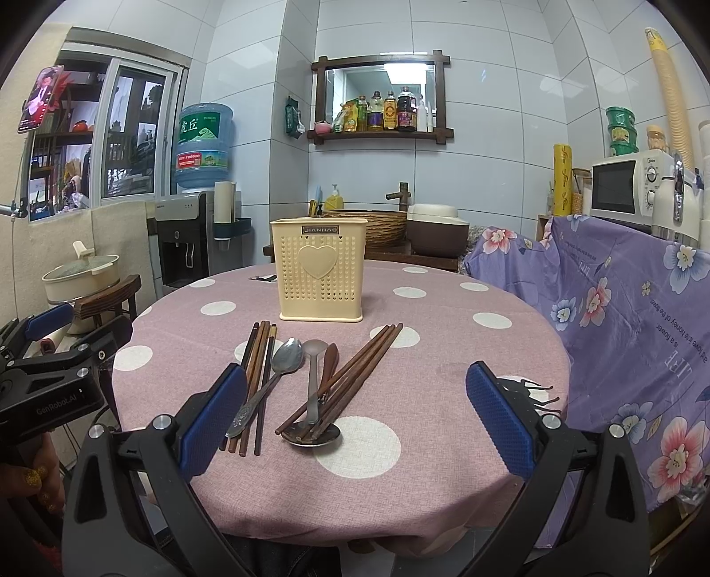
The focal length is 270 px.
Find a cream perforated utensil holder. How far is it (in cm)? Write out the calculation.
Pixel: (321, 275)
Endpoints: (277, 270), (362, 270)
Apparent size = 362 − 277 = 85 px
Physical size ≈ 12.9 cm
Distance = focal length × physical size / apparent size = 270 × 12.9 / 85 = 41.0 cm
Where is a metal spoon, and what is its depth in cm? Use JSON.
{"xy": [284, 360], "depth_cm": 30.0}
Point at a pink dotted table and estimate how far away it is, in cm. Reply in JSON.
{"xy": [444, 351], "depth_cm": 34.2}
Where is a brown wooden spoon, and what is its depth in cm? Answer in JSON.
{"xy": [329, 362], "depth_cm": 30.1}
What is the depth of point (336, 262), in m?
0.399
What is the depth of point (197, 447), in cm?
6.2
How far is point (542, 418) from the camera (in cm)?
6.3
